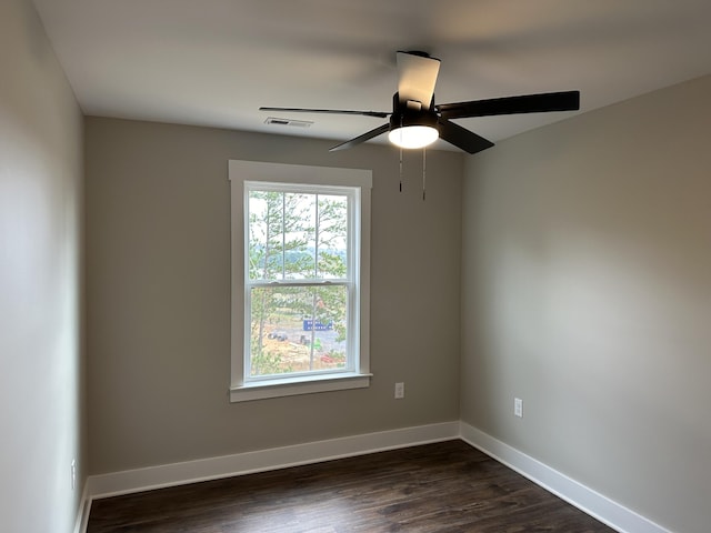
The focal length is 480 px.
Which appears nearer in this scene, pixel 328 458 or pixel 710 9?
pixel 710 9

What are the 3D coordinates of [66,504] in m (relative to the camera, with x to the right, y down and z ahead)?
(-1.33, 1.09, 2.20)

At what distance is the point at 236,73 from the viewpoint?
7.38ft

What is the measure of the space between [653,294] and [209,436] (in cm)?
284

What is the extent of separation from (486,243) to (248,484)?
95.4 inches

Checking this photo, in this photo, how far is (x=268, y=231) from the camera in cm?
344

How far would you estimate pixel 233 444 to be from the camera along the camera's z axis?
3.31m

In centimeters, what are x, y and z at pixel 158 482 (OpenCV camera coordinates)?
(-129, 141, 312)

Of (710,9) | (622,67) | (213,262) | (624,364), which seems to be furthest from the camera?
(213,262)

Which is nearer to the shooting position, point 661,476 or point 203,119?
point 661,476

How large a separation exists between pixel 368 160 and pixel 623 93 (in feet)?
5.74

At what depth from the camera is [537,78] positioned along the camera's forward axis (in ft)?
7.52

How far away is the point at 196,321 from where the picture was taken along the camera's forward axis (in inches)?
126

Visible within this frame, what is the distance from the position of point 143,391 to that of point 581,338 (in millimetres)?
2771

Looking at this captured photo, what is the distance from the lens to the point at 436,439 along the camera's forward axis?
12.8 ft

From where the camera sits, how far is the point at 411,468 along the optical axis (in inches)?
134

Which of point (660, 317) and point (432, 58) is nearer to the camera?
point (432, 58)

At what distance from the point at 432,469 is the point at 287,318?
1497 mm

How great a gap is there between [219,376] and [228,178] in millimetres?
1359

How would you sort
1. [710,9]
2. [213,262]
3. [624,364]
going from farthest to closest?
[213,262] > [624,364] > [710,9]

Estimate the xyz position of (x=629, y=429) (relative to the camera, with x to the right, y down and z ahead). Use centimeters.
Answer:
(149, 89, 261)

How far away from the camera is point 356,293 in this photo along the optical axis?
145 inches

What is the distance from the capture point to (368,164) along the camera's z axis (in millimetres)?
3664
